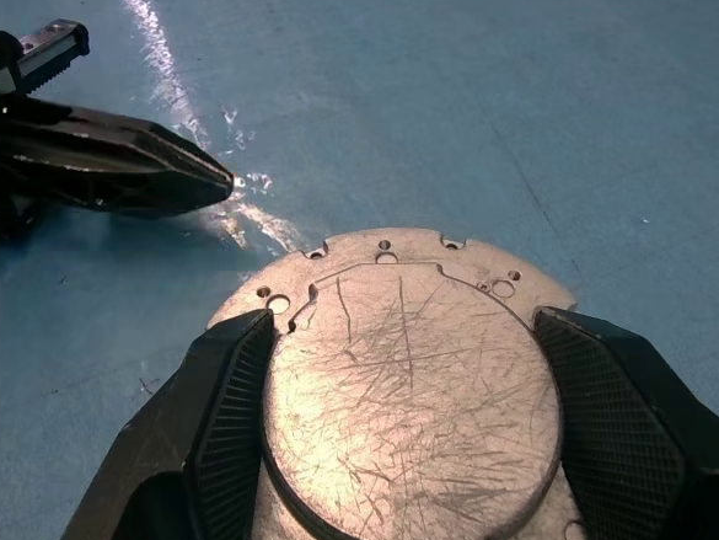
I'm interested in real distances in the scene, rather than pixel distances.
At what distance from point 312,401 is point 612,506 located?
5.0 centimetres

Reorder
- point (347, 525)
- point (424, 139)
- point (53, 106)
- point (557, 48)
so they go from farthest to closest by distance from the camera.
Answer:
point (557, 48), point (424, 139), point (53, 106), point (347, 525)

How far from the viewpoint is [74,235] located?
0.563 feet

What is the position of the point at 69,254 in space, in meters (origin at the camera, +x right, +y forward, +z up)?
(-0.102, 0.167, 0.006)

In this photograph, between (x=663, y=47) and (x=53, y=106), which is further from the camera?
(x=663, y=47)

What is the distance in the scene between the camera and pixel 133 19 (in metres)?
0.260

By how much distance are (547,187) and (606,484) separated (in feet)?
0.426

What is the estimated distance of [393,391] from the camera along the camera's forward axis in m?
0.088

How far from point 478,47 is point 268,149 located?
0.394 feet

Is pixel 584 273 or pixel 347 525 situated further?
pixel 584 273

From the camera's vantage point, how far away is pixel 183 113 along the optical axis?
0.210 m

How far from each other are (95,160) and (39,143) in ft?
0.068

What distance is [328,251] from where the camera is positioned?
12.1 centimetres

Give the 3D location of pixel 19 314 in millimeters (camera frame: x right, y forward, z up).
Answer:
(-110, 154, -14)

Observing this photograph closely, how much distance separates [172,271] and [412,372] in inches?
4.06

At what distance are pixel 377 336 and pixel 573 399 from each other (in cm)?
3.7

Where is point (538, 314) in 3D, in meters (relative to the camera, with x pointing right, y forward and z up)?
(0.038, 0.102, -0.009)

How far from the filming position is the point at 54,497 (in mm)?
121

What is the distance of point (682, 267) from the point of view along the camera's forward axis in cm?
16.1

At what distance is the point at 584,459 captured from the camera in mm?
80

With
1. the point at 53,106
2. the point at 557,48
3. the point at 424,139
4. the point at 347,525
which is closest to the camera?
the point at 347,525

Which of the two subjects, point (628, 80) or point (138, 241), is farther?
point (628, 80)

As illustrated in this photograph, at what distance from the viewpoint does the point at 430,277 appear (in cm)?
10.5
